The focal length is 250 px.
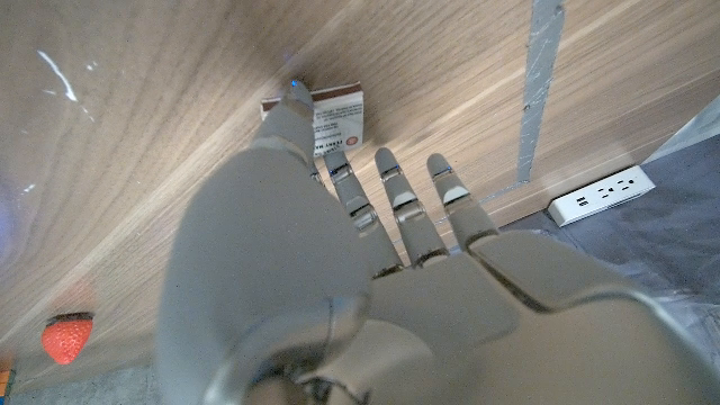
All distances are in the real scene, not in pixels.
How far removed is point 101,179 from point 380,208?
18.9 cm

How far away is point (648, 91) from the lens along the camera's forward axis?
8.09 inches

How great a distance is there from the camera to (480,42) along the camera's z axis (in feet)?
0.41

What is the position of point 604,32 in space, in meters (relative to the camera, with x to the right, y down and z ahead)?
(0.141, -0.092, 0.141)

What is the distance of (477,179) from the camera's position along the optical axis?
0.25 meters

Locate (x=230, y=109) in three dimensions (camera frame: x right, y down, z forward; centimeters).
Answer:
(-5.7, -4.2, 11.5)

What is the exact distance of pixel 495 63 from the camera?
0.449 ft

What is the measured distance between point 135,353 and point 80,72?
529mm

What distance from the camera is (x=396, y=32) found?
10.8 centimetres

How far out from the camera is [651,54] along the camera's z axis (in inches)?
6.66

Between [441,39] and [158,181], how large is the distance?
0.529ft

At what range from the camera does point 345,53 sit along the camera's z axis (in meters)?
0.11

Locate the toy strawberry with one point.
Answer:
(63, 339)

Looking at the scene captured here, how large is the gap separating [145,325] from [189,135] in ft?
1.10

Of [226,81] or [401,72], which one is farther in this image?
[401,72]

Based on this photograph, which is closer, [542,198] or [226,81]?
[226,81]

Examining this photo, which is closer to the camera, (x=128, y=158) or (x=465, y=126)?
(x=128, y=158)

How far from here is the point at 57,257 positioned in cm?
16.6
